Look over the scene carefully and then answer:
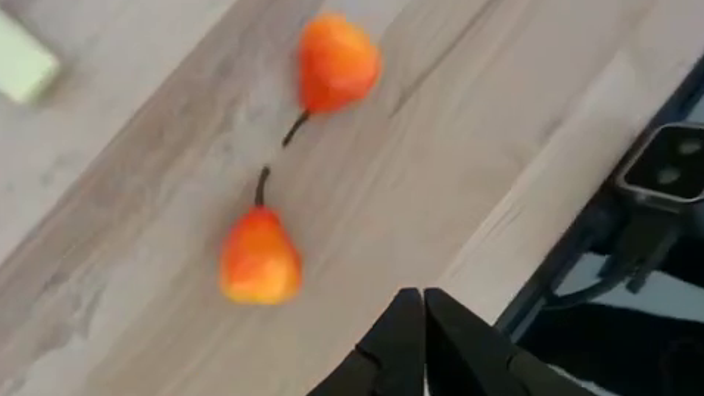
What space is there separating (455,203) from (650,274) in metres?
0.099

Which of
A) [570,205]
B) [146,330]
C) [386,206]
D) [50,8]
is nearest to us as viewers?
[50,8]

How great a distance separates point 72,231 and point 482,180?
164mm

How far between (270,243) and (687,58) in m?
0.239

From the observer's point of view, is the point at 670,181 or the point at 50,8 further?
the point at 670,181

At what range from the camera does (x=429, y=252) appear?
214 millimetres

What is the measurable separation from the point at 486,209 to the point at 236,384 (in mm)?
134

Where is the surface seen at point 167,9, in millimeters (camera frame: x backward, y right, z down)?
(-164, -61, -63)

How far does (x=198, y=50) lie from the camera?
0.169 meters

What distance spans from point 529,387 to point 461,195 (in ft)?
0.519

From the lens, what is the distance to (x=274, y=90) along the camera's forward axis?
0.591 ft

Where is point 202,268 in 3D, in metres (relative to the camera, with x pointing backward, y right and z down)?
(-0.182, -0.056, 0.027)

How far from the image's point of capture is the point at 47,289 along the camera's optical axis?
0.543 ft

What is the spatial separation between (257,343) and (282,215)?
0.177ft

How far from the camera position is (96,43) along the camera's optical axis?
159 millimetres

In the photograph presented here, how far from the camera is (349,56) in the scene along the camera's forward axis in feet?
0.531

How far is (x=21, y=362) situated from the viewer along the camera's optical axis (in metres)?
0.166

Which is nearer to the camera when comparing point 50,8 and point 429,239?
point 50,8

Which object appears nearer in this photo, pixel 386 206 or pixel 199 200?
pixel 199 200

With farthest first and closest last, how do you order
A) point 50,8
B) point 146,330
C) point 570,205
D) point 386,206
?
point 570,205, point 386,206, point 146,330, point 50,8

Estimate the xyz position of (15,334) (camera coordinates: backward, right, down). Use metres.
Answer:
(-0.165, -0.115, 0.047)

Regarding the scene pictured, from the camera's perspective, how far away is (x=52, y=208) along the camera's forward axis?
0.532ft

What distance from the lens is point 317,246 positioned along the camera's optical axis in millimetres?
196
